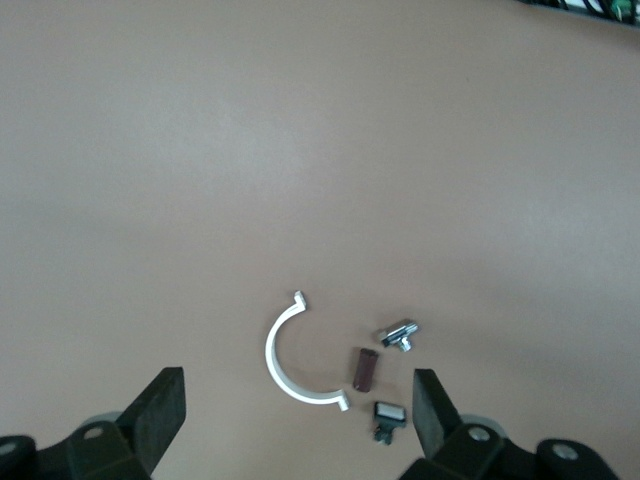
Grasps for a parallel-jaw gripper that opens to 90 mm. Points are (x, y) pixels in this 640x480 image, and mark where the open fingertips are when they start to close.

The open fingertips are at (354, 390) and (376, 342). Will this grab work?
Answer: Yes

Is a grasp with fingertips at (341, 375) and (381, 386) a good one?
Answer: Yes

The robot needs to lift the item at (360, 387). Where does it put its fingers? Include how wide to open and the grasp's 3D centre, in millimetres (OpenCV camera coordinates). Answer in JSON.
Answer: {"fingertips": [[350, 363], [378, 370]], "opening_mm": 46, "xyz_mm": [65, 194, 610]}

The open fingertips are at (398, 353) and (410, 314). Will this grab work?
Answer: Yes

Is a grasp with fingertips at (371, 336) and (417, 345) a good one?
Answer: Yes

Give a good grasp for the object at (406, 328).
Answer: [[373, 337], [422, 325]]

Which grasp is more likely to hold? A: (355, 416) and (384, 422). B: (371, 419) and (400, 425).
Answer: B

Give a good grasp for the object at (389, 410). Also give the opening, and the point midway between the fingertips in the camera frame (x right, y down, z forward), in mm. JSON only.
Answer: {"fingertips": [[365, 412], [412, 418]], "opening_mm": 74, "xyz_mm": [105, 273, 613]}

